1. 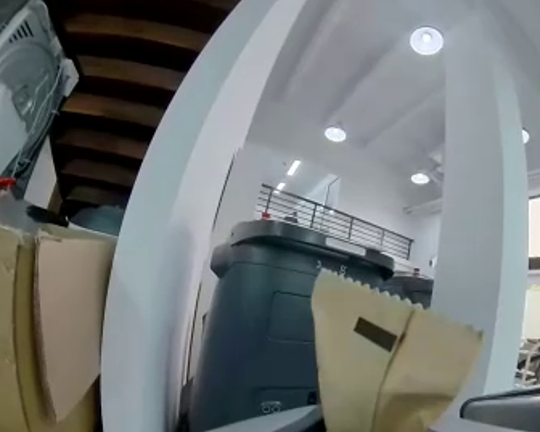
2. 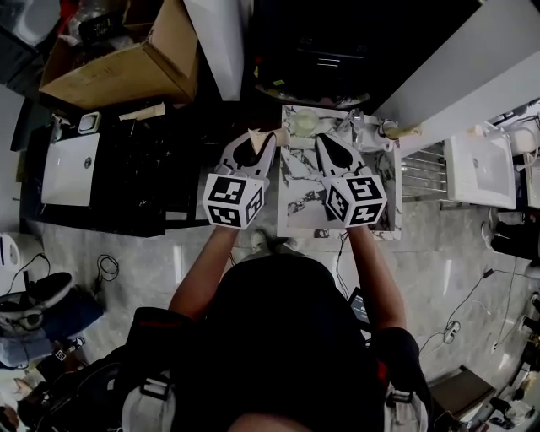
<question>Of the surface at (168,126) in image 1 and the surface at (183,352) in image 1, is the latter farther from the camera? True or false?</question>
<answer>True</answer>
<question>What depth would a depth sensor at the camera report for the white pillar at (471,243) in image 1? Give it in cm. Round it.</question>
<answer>Roughly 55 cm.</answer>
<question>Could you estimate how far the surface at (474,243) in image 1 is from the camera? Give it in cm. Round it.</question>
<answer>About 53 cm from the camera.</answer>
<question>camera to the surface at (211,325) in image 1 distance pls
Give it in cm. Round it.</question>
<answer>64 cm from the camera.</answer>
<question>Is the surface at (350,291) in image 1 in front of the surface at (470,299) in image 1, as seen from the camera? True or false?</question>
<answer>True</answer>
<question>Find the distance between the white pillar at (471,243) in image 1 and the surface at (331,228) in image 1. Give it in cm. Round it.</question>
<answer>About 560 cm.</answer>
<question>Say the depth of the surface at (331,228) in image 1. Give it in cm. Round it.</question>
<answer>Around 606 cm.</answer>
